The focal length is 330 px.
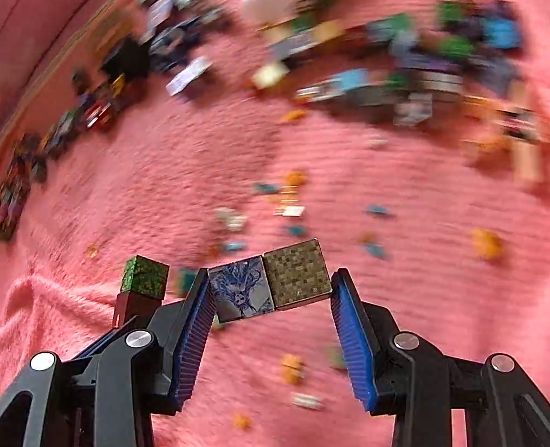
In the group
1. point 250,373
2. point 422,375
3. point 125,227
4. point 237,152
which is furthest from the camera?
point 125,227

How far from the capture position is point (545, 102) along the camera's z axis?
160 mm

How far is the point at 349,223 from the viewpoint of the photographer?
8.67 inches

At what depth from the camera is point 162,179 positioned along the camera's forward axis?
298 millimetres

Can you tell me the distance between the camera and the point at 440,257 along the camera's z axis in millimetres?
188

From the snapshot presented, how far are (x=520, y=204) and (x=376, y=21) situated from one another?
175 millimetres

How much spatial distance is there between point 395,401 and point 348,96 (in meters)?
0.211

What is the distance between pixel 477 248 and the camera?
0.585 feet

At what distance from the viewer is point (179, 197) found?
0.286 m

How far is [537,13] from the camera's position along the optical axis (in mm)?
156

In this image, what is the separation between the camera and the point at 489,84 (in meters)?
0.184

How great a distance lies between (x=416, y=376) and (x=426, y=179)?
0.168 m

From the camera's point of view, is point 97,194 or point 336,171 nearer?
point 336,171

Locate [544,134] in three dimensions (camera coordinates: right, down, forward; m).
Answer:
(0.172, -0.053, 0.157)

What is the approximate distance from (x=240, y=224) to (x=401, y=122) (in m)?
0.141

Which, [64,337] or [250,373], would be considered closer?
[250,373]

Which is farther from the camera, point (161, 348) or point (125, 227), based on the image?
point (125, 227)

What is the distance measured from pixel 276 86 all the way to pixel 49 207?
0.351 metres

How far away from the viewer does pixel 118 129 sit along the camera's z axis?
35.1cm

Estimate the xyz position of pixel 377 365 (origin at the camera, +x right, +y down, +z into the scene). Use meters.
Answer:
(0.024, 0.034, 0.071)

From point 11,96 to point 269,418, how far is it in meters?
0.730

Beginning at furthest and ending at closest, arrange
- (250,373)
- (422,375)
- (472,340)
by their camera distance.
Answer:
(250,373)
(472,340)
(422,375)

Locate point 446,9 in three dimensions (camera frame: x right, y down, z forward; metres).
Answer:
(0.137, -0.166, 0.200)
